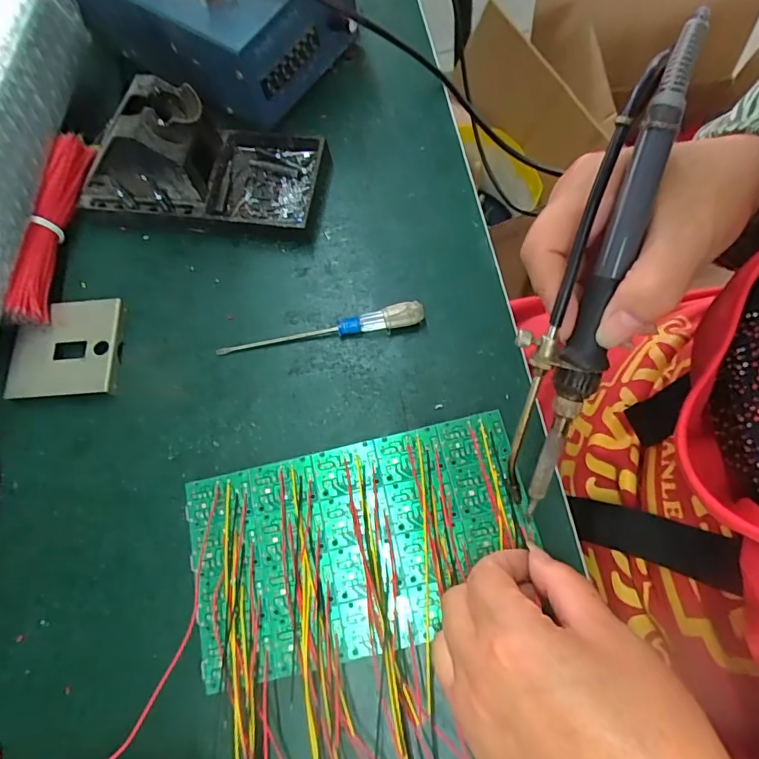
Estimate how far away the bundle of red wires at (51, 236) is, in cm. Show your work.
Opposite edges: (76, 134), (23, 322)
Actual size across the view ≈ 12.7 cm
Size in the image = sqrt((76 - 23)^2 + (322 - 134)^2) = 195 px
Focal length ≈ 500 px
Depth = focal length * actual size / size in the image = 500 * 12.7 / 195 = 32.6 cm
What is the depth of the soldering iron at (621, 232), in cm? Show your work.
Opposite edges: (682, 31), (532, 512)
Actual size across the view ≈ 21.0 cm
Size in the image = sqrt((682 - 532)^2 + (512 - 31)^2) = 504 px
Depth = focal length * actual size / size in the image = 500 * 21.0 / 504 = 20.8 cm
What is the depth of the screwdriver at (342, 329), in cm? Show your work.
Opposite edges: (218, 355), (421, 304)
Actual size across the view ≈ 12.7 cm
Size in the image = sqrt((421 - 218)^2 + (355 - 304)^2) = 209 px
Depth = focal length * actual size / size in the image = 500 * 12.7 / 209 = 30.4 cm
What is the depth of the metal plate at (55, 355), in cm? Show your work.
Opposite edges: (13, 348), (118, 347)
Actual size across the view ≈ 6.6 cm
Size in the image = sqrt((118 - 13)^2 + (348 - 347)^2) = 105 px
Depth = focal length * actual size / size in the image = 500 * 6.6 / 105 = 31.4 cm
